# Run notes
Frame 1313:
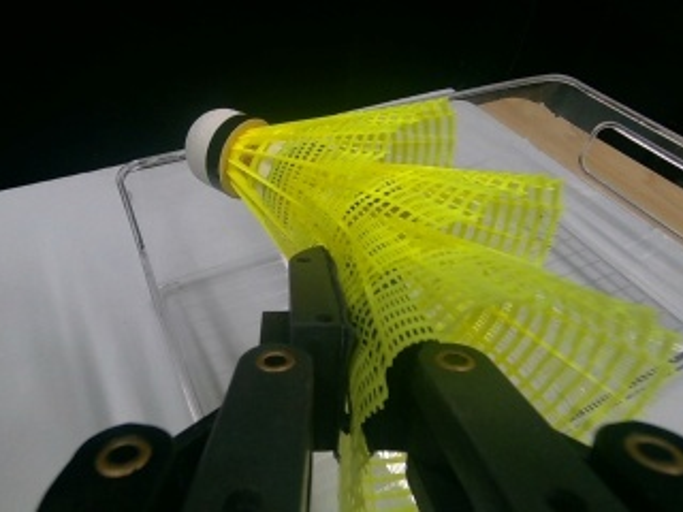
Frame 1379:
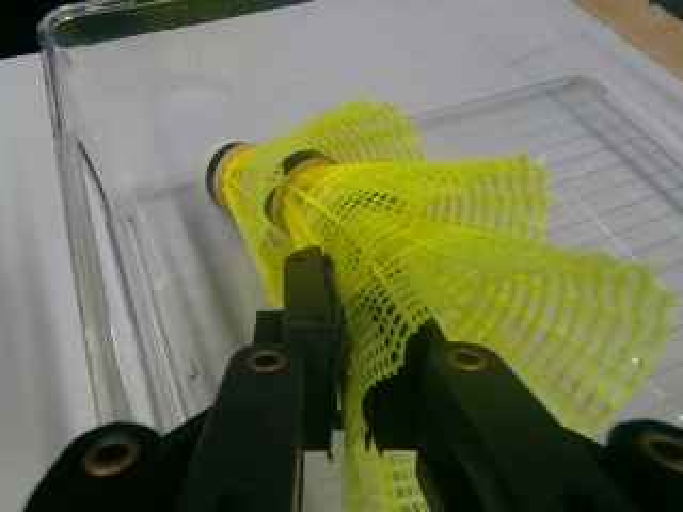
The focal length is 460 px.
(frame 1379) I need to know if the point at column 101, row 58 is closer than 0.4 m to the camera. Yep.
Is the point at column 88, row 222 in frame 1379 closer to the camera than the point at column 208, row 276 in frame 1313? Yep.
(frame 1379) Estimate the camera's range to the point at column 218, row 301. About 0.164 m.
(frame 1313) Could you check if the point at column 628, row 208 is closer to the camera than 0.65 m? Yep.
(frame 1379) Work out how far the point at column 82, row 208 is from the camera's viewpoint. About 0.179 m.
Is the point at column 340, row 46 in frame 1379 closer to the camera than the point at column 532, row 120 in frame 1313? Yep.
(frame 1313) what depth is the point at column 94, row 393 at About 0.189 m.
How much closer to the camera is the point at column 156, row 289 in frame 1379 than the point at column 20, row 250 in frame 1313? 0.072 m.
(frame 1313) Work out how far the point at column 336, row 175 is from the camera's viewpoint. About 0.141 m.
